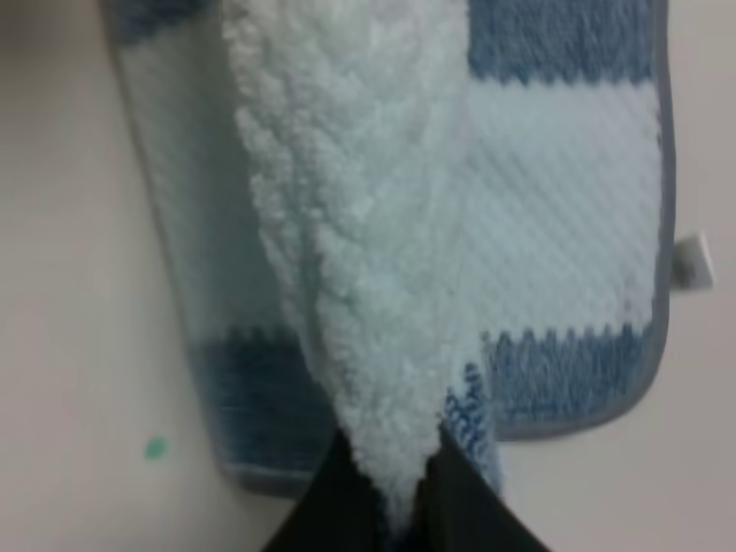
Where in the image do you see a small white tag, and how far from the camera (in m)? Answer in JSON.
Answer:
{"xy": [695, 259], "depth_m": 0.246}

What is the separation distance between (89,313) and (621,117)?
0.630ft

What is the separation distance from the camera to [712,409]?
0.304 m

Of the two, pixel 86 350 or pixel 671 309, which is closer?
pixel 86 350

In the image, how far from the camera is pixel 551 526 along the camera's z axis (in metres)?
0.295

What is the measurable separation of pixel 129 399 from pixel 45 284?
47 millimetres

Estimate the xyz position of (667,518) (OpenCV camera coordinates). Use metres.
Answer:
(0.133, 0.105, 0.311)

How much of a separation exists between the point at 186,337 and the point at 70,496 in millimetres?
68

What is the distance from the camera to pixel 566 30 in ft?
0.764

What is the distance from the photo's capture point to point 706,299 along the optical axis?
0.934 ft

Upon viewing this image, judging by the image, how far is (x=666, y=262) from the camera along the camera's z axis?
0.822ft

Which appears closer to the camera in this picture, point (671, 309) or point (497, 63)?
point (497, 63)

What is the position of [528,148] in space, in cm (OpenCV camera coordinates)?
(5.5, -4.5, 23.6)

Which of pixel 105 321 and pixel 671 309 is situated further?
pixel 671 309

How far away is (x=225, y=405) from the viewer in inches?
9.43

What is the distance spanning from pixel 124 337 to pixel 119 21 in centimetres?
10.0

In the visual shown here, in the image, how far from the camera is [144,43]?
20.8cm

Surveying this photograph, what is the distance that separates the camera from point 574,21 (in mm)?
233
